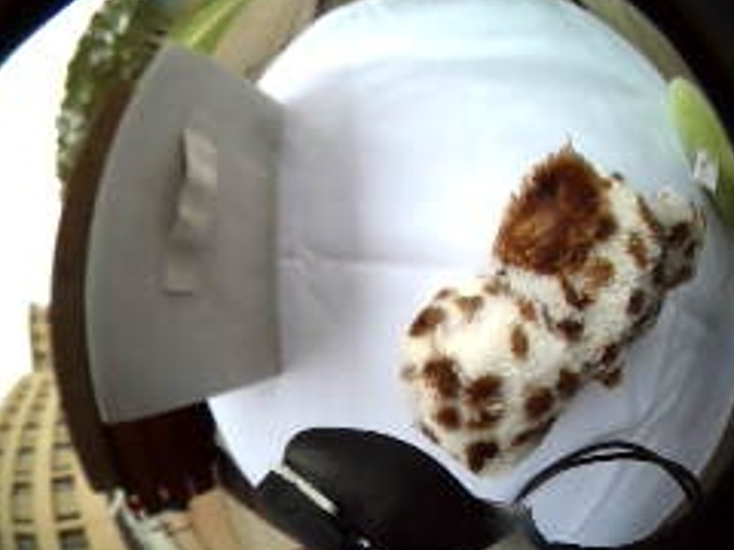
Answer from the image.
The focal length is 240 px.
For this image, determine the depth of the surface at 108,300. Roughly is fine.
Depth: 79 millimetres.
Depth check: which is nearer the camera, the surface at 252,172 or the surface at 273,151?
The surface at 252,172.
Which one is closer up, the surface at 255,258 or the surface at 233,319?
That's the surface at 233,319.
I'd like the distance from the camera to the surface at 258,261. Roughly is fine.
About 202 millimetres from the camera.
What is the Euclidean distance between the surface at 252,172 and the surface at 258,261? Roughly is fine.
Best guess: 87 millimetres.
